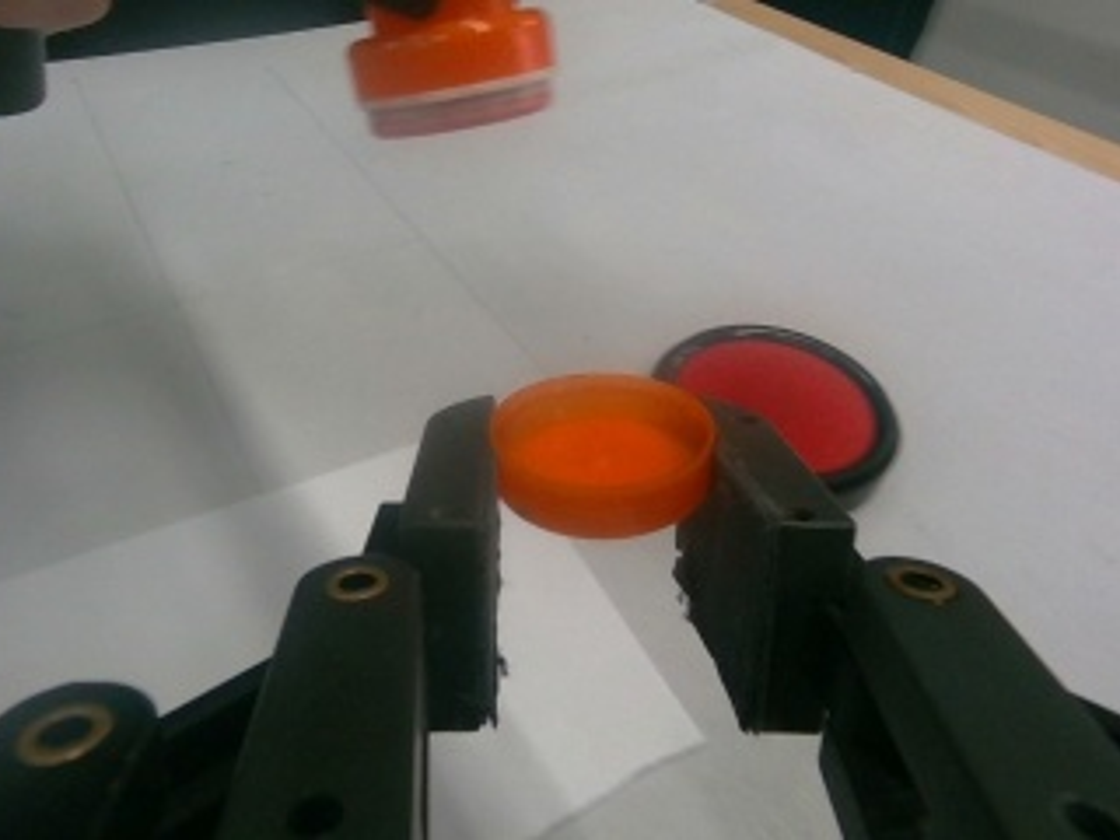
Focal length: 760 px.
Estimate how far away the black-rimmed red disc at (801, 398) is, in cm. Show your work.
Real size ≈ 6.3 cm
Endpoints: (703, 334), (890, 456)
Apparent size = √((890 - 703)² + (456 - 334)²) = 223 px
Distance from the camera = focal length × real size / apparent size = 760 × 6.3 / 223 = 21.5 cm
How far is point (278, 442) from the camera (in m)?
0.213
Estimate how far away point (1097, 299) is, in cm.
27.3
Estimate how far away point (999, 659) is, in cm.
5.9
